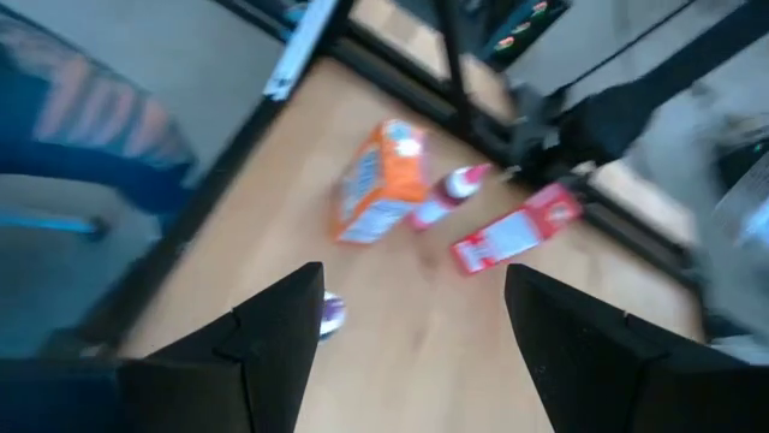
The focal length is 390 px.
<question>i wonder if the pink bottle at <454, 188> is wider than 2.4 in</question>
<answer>no</answer>
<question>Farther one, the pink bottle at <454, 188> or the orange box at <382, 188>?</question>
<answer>the pink bottle</answer>
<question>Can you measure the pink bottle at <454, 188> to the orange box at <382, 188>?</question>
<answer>4.1 in</answer>
